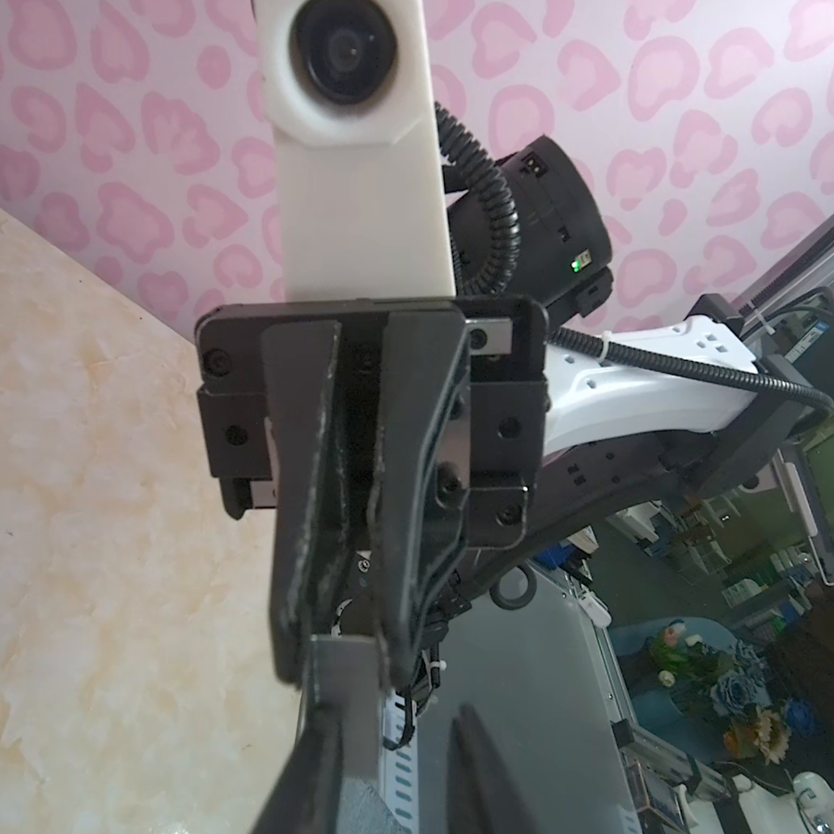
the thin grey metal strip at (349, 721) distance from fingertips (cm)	1
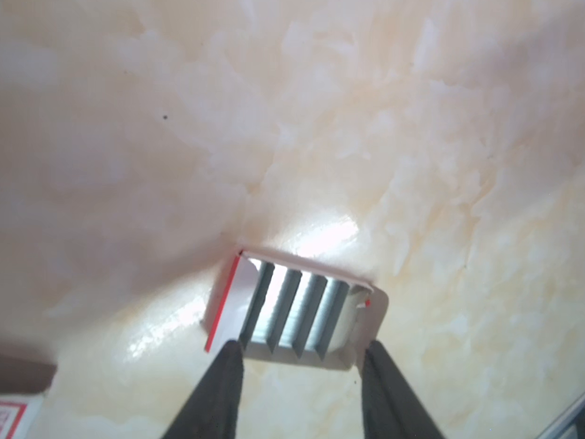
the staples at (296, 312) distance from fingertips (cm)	5
